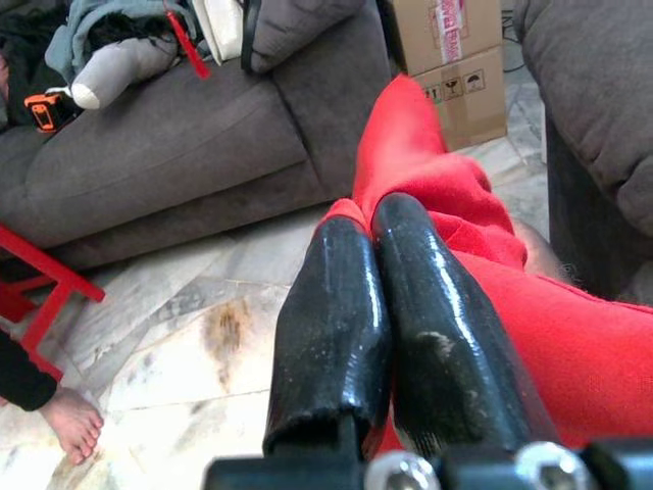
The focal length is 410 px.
depth reading for the point at [217, 391]:
82.0 cm
point-to-point distance the red pillow near [459, 204]–the point at [199, 65]:
76.5 cm
sensor-to-red pillow near [459, 204] distance:
11.7 cm
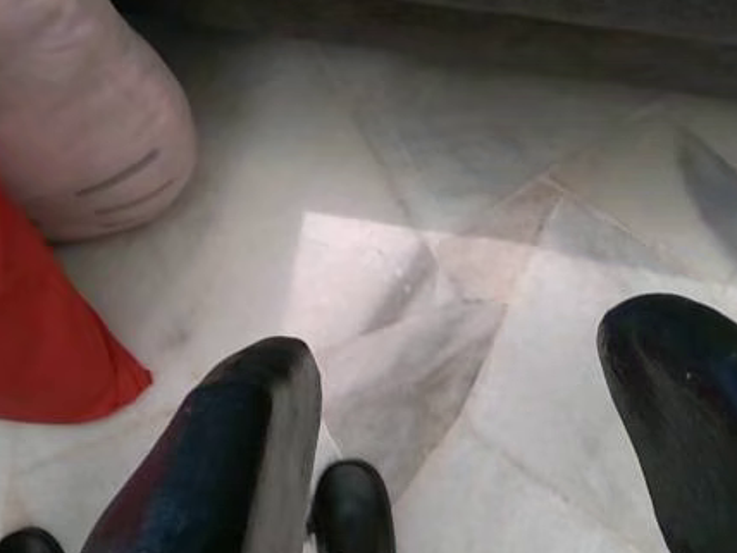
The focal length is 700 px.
depth reading for the point at [395, 483]:
62.1 cm
point-to-point distance the point at [195, 486]–the pink cushion near [49, 80]:
43.1 cm
sensor-to-pink cushion near [49, 80] distance:
42.9 cm
